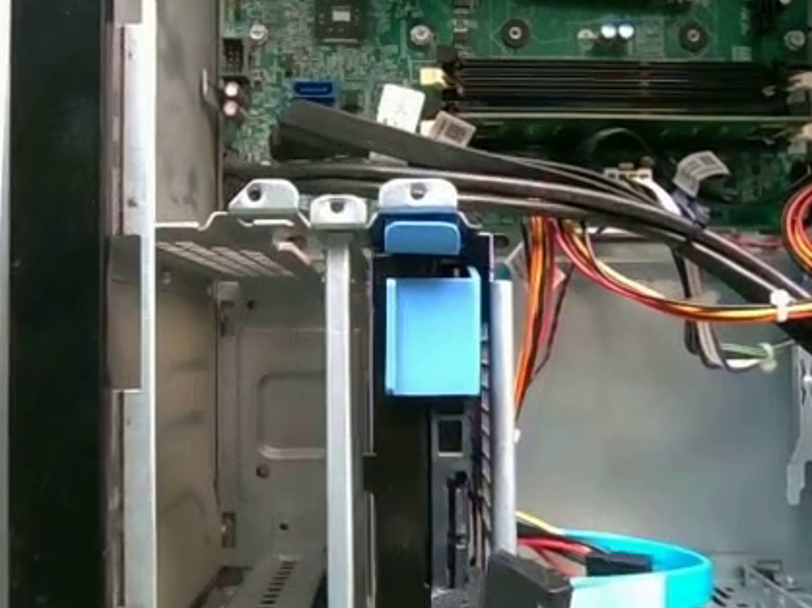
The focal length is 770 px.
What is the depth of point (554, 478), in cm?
32.9
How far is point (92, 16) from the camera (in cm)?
15.2
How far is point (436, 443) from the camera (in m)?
0.174
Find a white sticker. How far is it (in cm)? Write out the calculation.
Pixel: (700, 166)
Opposite edges: (676, 186), (718, 158)
Span in pixels = sqrt((718 - 676)^2 + (186 - 158)^2) = 50 px
Physical span ≈ 1.9 cm
Distance = focal length * physical span / span in pixels = 770 * 1.9 / 50 = 29.3 cm
